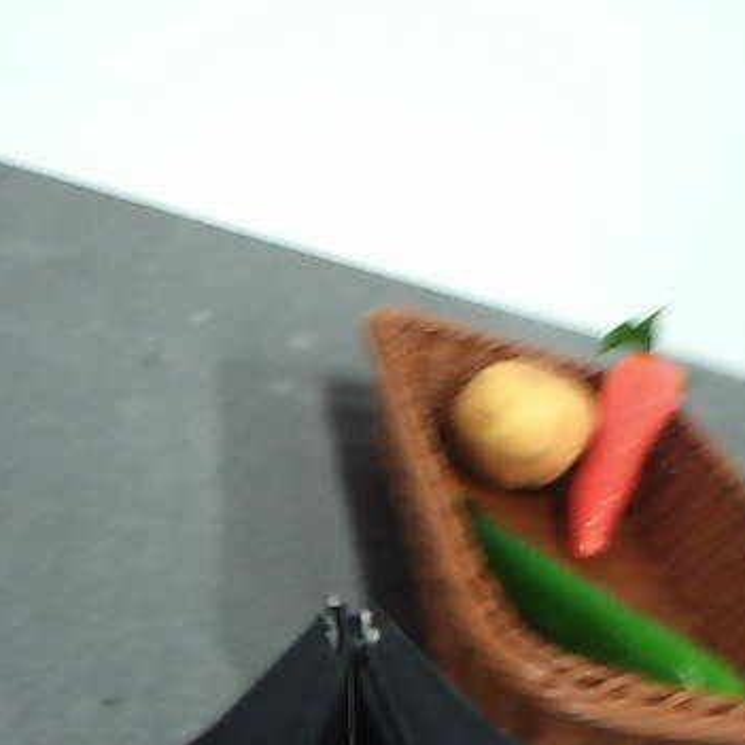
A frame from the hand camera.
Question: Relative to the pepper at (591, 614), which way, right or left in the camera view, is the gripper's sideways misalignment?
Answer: left

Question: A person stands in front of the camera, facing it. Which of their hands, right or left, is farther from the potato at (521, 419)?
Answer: right

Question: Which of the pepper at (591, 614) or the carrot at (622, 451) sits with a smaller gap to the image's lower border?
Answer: the pepper

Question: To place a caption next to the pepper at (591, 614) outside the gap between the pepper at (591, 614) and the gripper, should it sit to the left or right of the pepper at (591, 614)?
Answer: right

